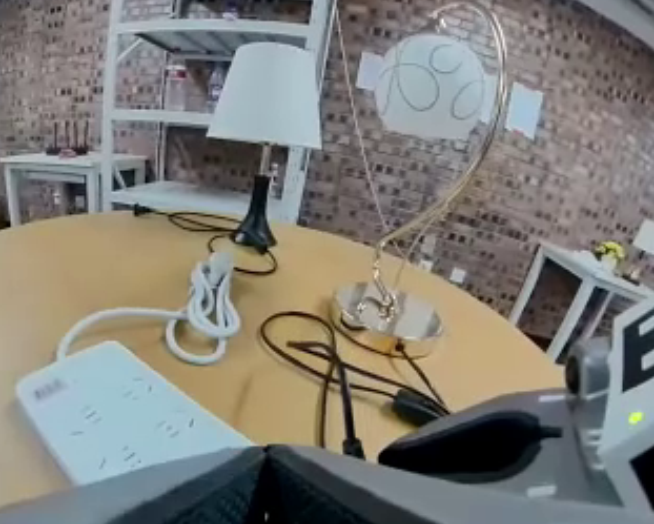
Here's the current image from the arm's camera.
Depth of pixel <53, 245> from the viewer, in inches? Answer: 16.0 in
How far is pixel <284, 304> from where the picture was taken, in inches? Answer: 16.2 in
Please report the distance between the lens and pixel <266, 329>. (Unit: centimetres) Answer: 34.1 cm
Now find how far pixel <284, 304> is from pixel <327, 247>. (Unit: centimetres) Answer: 30.7 cm
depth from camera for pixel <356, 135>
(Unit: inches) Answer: 74.0 in
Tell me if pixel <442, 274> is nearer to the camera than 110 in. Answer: yes
